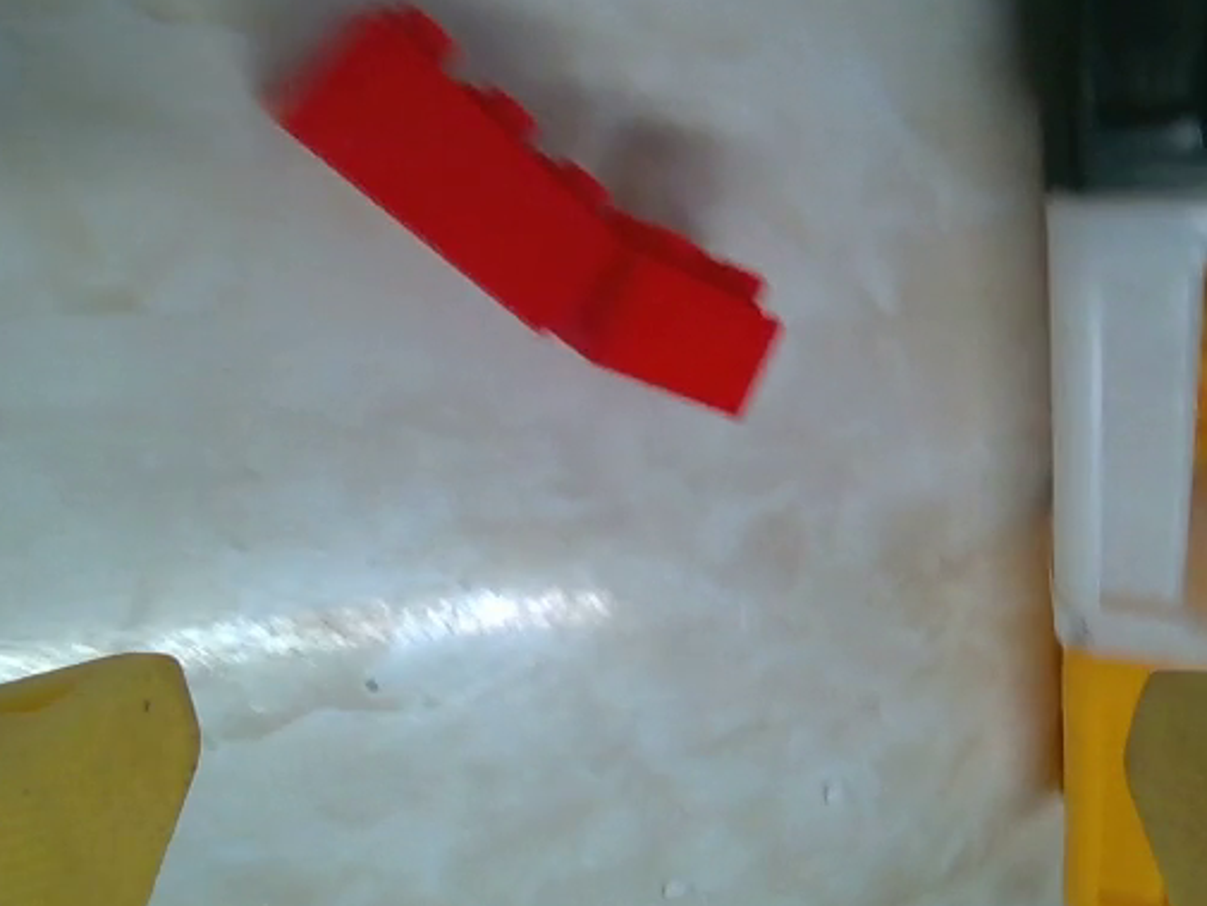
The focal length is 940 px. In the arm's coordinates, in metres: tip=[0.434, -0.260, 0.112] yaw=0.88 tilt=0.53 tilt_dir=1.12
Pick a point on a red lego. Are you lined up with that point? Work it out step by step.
Red lego: pixel (517, 216)
Going straight down, the gripper lands at: (410, 407)
Gap right in the picture ≈ 0.009 m
Gap up in the picture ≈ 0.039 m
Picture right, in the arm's axes = (cos(yaw), sin(yaw)) = (cos(0.88), sin(0.88)) = (0.637, 0.771)
Picture up, in the arm's axes = (-sin(yaw), cos(yaw)) = (-0.771, 0.637)
Move = gap right · picture right + gap up · picture up = 0.009 · (0.637, 0.771) + 0.039 · (-0.771, 0.637) = (-0.024, 0.032) m
Target = tip + move = (0.434, -0.260) + (-0.024, 0.032) = (0.410, -0.228) m
Distance to move = √((-0.024)² + 0.032²) = 0.040 m
Lined up (within 0.02 m)? 0.040 ≥ 0.02, so no
